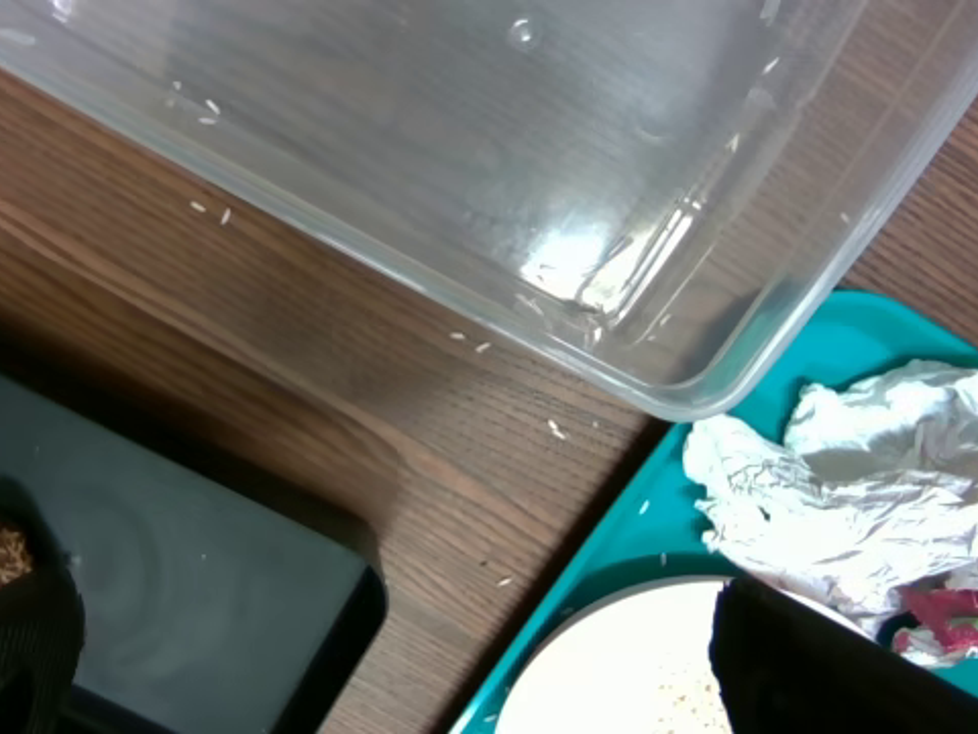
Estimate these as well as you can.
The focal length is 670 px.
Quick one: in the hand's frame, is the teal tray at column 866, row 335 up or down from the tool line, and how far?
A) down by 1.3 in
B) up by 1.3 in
A)
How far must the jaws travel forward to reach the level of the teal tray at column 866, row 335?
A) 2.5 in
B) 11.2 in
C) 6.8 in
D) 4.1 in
C)
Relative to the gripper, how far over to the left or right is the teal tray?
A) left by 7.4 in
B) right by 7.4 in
B)
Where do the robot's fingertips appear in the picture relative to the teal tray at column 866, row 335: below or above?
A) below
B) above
A)
